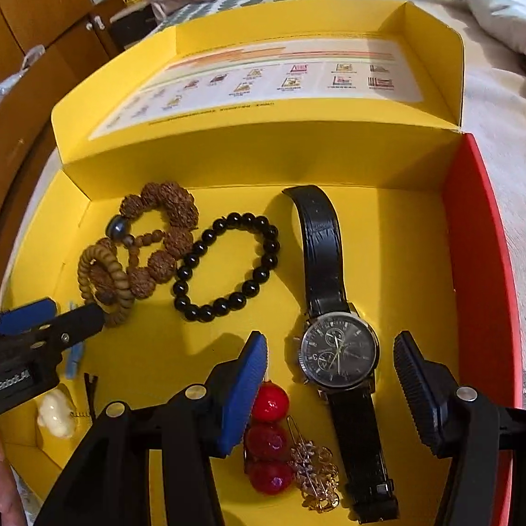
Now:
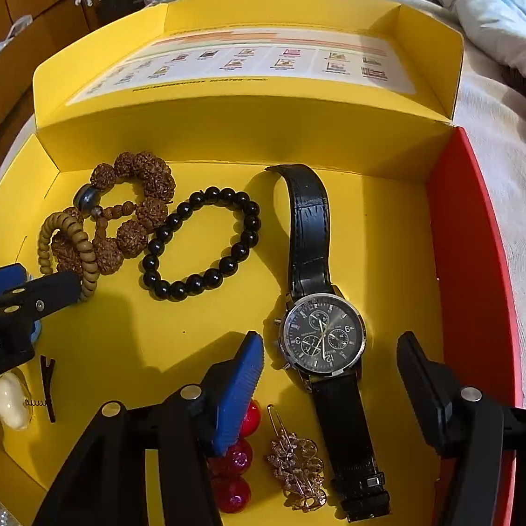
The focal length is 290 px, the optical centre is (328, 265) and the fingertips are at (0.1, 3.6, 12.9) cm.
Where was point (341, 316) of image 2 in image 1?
[355, 333]
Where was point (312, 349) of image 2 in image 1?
[328, 364]
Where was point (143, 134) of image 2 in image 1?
[165, 165]
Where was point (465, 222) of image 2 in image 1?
[476, 234]
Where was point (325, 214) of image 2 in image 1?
[336, 236]
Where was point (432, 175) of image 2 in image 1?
[446, 183]
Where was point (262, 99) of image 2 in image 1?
[270, 125]
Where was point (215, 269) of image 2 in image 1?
[238, 293]
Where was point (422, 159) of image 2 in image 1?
[435, 168]
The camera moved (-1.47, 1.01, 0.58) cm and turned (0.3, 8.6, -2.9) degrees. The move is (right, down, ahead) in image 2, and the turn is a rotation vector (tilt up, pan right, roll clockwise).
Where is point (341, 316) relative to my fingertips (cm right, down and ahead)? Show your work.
Same point in image 1: (355, 333)
Lens distortion: small
With the camera's turn undone = (355, 333) rotated by (-0.3, -8.6, 2.9) degrees = (308, 335)
Disparity in x = 308 - 341 = -33 px
Pixels from centre = 308 - 328 = -20 px
Depth = (focal length × move right - pixels from centre × move ahead) / disparity = (290 × (-1.47) - (-20) × 0.58) / (-33) = (-426.3 - (-11.6)) / (-33) = -414.7 / (-33) = 12.6 cm
Right of the camera = (x - centre x) × depth / focal length = (341 - 328) × 12.6 / 290 = 0.6 cm
Down from the camera = (y - centre y) × depth / focal length = (316 - 265) × 12.6 / 290 = 2.2 cm
Offset = (right, down, depth) - fingertips = (0.6, 2.2, 12.6) - (0.1, 3.6, 12.9) = (0.5, -1.4, -0.3) cm
Would closing now pinch that exact spot? maybe
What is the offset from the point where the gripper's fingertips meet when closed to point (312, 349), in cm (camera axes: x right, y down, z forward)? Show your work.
Same point in image 1: (328, 364)
Lens distortion: small
With the camera's turn undone = (328, 364) rotated by (-0.3, -8.6, 2.9) degrees = (279, 366)
Disparity in x = 279 - 312 = -33 px
Pixels from centre = 279 - 328 = -49 px
Depth = (focal length × move right - pixels from centre × move ahead) / disparity = (290 × (-1.47) - (-49) × 0.58) / (-33) = (-426.3 - (-28.42)) / (-33) = -397.88 / (-33) = 12.1 cm
Right of the camera = (x - centre x) × depth / focal length = (312 - 328) × 12.1 / 290 = -0.7 cm
Down from the camera = (y - centre y) × depth / focal length = (349 - 265) × 12.1 / 290 = 3.5 cm
Offset = (right, down, depth) - fingertips = (-0.7, 3.5, 12.1) - (0.1, 3.6, 12.9) = (-0.8, -0.1, -0.8) cm
Would closing now pinch that exact spot? yes
